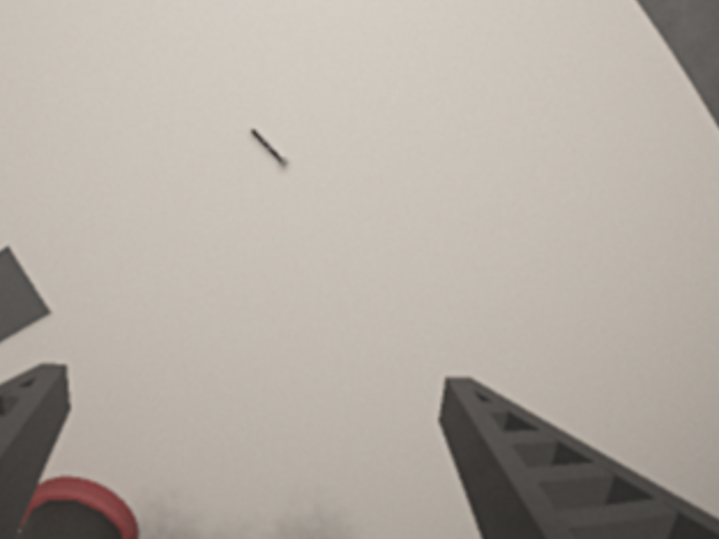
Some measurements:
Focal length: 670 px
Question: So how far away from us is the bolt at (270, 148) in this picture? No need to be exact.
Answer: 372 mm

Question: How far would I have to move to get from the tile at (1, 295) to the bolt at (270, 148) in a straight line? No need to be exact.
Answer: 199 mm

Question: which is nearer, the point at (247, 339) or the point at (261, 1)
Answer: the point at (261, 1)

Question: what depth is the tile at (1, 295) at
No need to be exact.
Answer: 383 mm

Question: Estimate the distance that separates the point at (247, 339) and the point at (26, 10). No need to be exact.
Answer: 244 mm

